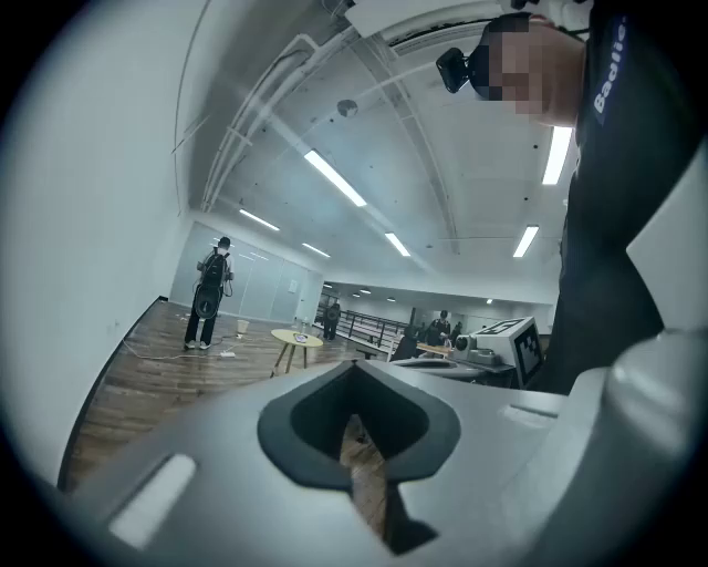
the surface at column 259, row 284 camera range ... 4.91 m
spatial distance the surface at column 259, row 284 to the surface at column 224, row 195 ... 2.84 m
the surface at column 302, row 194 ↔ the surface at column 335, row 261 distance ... 3.20 m
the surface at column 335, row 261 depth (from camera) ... 6.49 m
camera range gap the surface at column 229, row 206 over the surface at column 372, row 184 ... 1.05 m
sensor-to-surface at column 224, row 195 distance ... 3.67 m
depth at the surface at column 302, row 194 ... 3.62 m
